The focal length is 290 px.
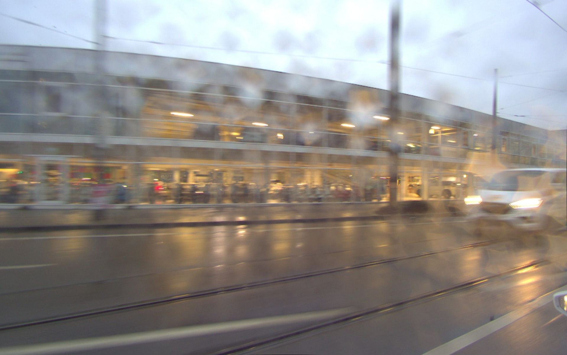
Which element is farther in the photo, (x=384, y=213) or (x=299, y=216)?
(x=384, y=213)

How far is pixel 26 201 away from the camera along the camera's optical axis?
13205 mm

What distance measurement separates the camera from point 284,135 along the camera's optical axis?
697 inches

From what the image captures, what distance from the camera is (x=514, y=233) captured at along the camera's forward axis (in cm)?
822

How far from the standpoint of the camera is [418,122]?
2279 cm

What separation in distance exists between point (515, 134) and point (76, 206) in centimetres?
3545

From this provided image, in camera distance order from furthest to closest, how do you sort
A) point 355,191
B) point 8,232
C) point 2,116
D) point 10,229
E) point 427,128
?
point 427,128 → point 355,191 → point 2,116 → point 10,229 → point 8,232

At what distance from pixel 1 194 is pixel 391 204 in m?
20.2

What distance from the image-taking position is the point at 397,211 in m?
13.2

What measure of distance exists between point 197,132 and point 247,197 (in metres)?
4.07

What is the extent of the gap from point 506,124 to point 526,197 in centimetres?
2369

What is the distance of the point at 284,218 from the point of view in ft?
36.8

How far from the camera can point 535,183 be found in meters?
8.56

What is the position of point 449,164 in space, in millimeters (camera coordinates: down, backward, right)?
(-1212, -23837, 13424)

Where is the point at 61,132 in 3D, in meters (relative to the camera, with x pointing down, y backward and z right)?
(-2.09, -13.37, -10.29)

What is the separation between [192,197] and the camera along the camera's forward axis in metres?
14.6

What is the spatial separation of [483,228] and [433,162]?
586 inches

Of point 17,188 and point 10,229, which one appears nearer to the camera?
point 10,229

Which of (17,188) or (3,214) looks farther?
(17,188)

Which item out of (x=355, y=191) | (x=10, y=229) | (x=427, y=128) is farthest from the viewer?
(x=427, y=128)

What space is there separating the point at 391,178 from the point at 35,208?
16382mm

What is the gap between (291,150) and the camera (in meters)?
16.2

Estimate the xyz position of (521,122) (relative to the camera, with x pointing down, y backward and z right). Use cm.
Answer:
(-543, -2880, 2339)
